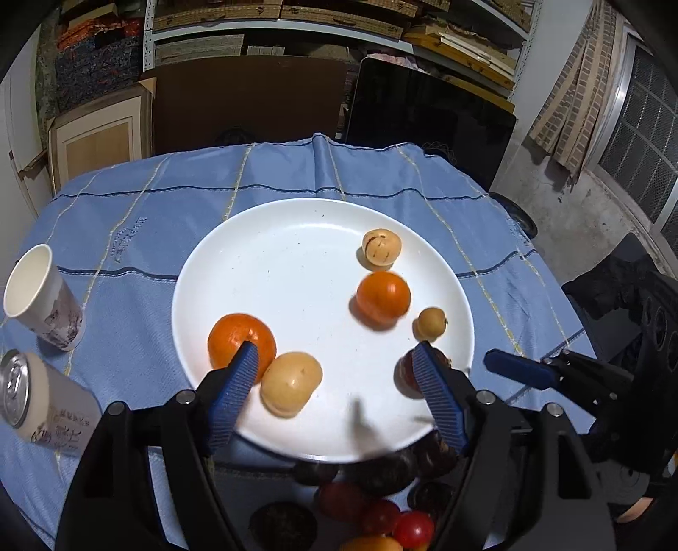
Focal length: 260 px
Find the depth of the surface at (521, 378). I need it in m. Around 0.136 m
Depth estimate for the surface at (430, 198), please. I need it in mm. Around 411 mm
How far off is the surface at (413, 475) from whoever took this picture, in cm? Around 13.8 cm
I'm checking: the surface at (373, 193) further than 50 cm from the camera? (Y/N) N
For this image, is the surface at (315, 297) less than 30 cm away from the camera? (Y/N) Y
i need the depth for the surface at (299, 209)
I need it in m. Around 0.280 m
